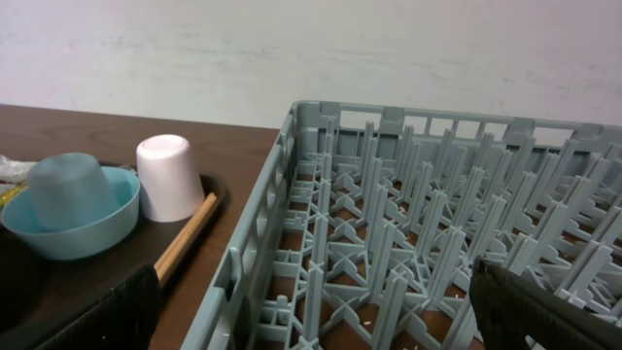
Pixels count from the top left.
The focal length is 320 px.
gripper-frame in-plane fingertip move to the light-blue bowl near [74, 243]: 21.6 cm left, 10.6 cm down
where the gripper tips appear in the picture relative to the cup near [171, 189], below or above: below
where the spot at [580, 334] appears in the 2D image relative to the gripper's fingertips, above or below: below
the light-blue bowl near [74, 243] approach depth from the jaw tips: 16.1 cm
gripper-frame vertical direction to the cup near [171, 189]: down
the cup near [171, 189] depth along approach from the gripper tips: 23.3 cm
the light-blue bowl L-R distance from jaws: 21.6 cm left
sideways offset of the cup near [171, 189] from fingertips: 15.1 cm left
